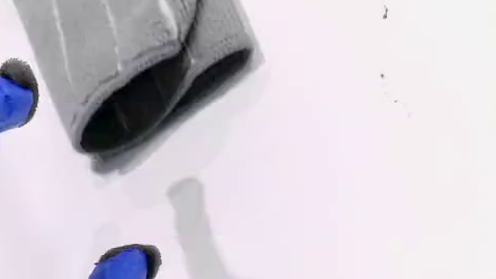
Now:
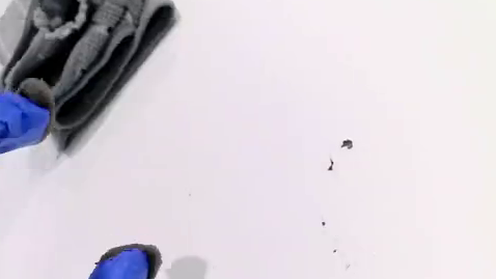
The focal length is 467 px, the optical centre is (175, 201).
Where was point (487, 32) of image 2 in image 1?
out of view
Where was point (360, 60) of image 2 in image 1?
out of view
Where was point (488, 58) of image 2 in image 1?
out of view
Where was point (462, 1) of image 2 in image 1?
out of view
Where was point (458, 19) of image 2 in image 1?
out of view
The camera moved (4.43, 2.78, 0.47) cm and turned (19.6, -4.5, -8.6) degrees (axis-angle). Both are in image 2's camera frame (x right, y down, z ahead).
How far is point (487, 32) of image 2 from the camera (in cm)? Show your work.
Match in image 1: out of view, so can't triangulate
Depth by eye ≈ 12.9 cm
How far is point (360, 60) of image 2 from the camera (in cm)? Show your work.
Match in image 1: out of view, so can't triangulate
Depth by eye ≈ 14.7 cm
